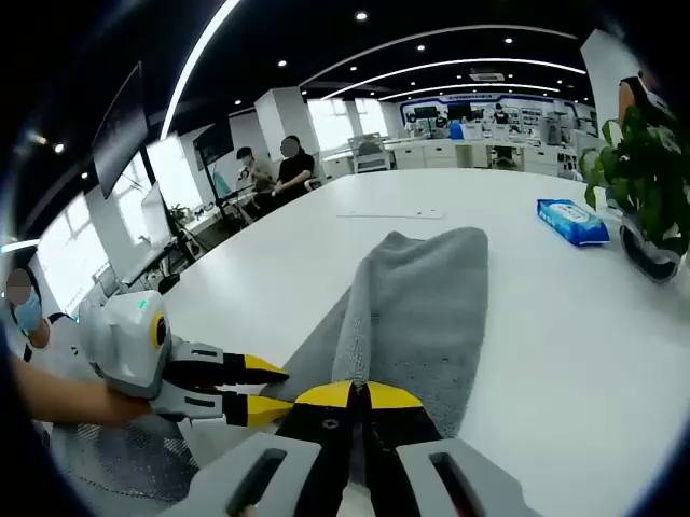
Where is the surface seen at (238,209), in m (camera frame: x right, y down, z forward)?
(-1.084, -0.618, 1.856)

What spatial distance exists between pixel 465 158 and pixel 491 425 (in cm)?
300.6

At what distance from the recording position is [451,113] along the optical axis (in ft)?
13.002

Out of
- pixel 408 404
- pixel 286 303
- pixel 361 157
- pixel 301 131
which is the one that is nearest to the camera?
pixel 408 404

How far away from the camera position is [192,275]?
581 millimetres

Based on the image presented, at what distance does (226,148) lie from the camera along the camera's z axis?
4.375ft

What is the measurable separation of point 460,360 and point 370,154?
2.810 m

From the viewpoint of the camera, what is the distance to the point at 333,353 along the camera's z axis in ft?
0.735

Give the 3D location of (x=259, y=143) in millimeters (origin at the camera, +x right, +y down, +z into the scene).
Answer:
(-1836, -2529, 3537)

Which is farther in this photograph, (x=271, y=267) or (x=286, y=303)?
(x=271, y=267)

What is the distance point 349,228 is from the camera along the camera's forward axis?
51.9 centimetres

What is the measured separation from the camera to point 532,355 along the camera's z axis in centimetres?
16.0

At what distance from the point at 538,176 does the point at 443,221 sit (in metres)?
0.638

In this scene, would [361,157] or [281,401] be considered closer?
[281,401]

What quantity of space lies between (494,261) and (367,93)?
269.33 inches

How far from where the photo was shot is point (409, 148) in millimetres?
2306

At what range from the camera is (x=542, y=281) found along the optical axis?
22.8cm

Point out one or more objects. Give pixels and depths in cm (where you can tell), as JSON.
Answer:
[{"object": "table", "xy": [561, 323]}, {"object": "towel", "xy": [421, 302], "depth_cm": 24.6}]
